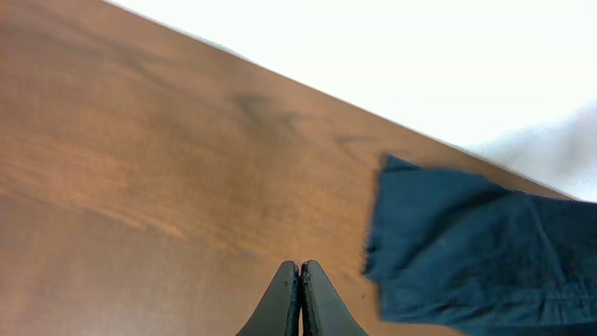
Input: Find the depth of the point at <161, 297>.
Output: Roughly 16 inches.
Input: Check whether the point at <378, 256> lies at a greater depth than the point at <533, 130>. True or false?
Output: False.
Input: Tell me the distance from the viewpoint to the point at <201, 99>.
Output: Roughly 20 inches.
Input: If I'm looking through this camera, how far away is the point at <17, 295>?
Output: Roughly 14 inches.
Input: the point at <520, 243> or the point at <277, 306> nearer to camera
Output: The point at <277, 306>.
